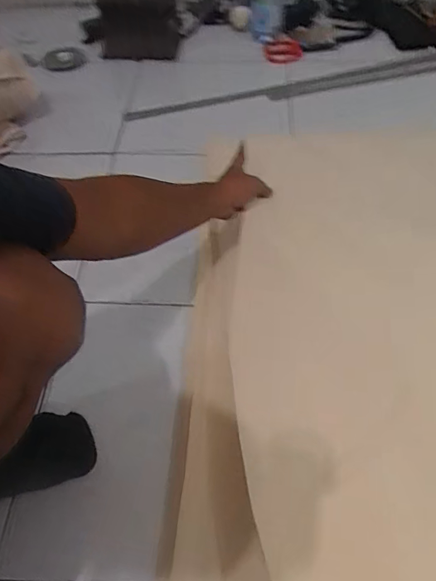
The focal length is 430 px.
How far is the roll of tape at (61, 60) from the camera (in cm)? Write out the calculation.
Edge pixels: (40, 63), (86, 57)
True span ≈ 12.3 cm
Span in the image = √((86 − 40)² + (63 − 57)²) = 46 px
Distance from the camera = focal length × true span ÷ span in the image = 430 × 12.3 ÷ 46 = 115.0 cm
